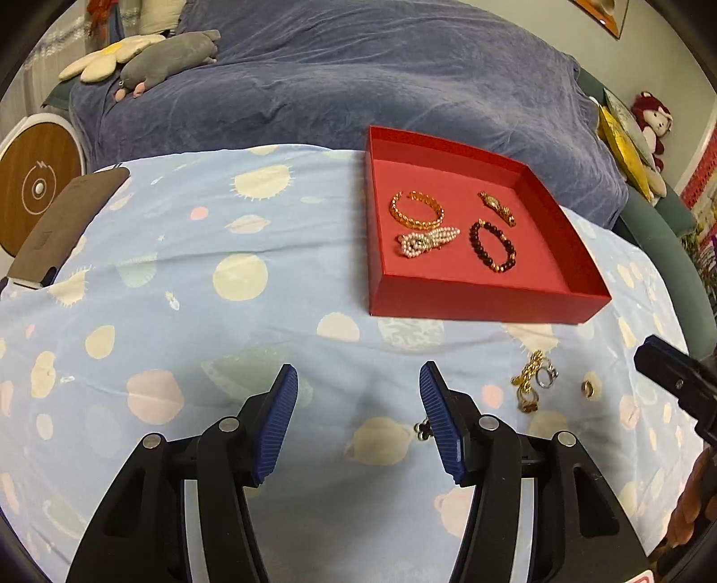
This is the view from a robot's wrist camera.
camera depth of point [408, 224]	0.260 metres
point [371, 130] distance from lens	0.283 metres
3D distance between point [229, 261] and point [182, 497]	0.184 metres
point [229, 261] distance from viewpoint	0.206 metres
